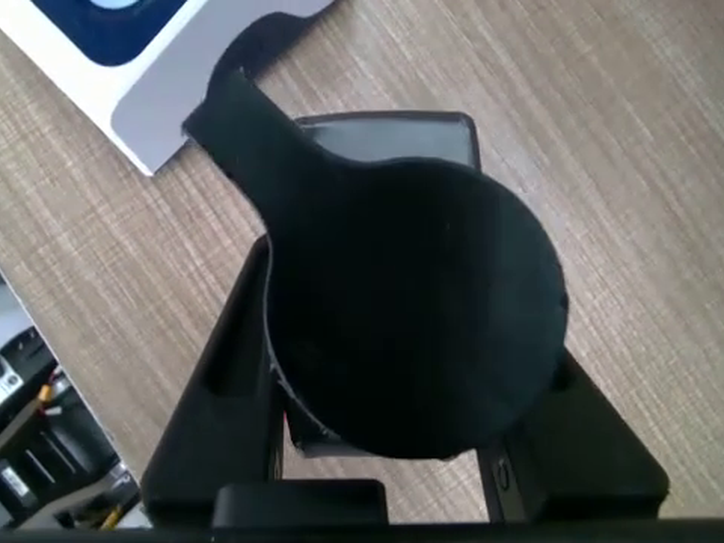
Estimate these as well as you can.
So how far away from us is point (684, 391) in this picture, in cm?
18.5 cm
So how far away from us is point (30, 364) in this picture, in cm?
64.6 cm
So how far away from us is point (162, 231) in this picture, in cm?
17.8 cm
